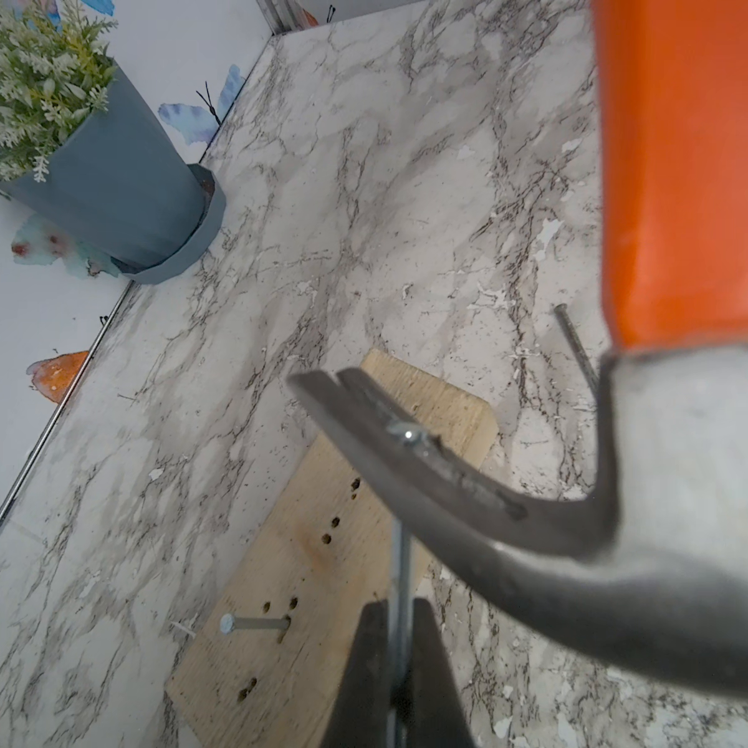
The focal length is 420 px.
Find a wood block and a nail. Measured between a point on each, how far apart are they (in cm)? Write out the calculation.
Wood block: at (254, 689), depth ≈ 20.3 cm
Nail: at (229, 624), depth ≈ 20.7 cm
Difference in the image plane ≈ 3.0 cm
Depth difference = 20.7 − 20.3 = 0.4 cm
Total distance = √(difference in the image plane² + depth difference²) = √(3.0² + 0.4²) = 3.0 cm
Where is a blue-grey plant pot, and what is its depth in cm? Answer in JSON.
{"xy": [141, 204], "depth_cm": 35.9}
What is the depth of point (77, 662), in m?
0.28
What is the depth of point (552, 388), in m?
0.25
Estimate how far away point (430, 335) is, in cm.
29.1
